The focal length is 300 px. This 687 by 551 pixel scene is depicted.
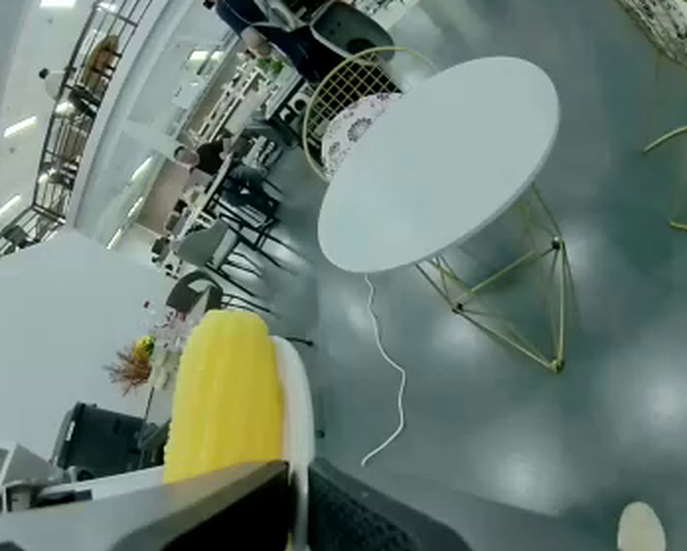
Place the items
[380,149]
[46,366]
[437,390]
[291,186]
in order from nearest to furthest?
[380,149], [437,390], [46,366], [291,186]

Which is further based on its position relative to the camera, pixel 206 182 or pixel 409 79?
pixel 206 182

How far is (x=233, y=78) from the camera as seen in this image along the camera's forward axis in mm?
4199

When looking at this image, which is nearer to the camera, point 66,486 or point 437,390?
point 66,486

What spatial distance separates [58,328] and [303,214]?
2.571 m

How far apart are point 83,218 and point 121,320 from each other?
11.317ft

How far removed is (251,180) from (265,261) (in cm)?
103.7

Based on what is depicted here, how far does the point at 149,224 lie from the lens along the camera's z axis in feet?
15.931

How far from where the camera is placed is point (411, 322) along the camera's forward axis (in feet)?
3.946

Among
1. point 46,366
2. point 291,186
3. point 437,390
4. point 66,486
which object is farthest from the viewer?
point 291,186

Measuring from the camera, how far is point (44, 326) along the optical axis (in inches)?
75.96

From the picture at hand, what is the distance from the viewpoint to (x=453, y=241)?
0.366 metres

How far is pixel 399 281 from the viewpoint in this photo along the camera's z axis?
1.371 meters

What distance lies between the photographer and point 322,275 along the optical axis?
1.922 m

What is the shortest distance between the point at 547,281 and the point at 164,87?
5.434 meters

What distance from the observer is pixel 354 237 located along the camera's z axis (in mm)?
547

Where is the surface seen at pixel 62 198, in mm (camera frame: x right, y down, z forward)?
(-5209, -1680, 4217)

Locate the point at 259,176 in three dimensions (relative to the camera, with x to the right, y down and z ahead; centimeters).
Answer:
(-92.2, -113.4, 326.4)

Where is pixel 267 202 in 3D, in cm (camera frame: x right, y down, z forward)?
(-85.3, -85.2, 334.7)

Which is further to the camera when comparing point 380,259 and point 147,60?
point 147,60

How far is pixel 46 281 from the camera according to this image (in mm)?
2256

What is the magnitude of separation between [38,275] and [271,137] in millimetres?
2813

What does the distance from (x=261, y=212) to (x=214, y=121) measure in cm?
232.4
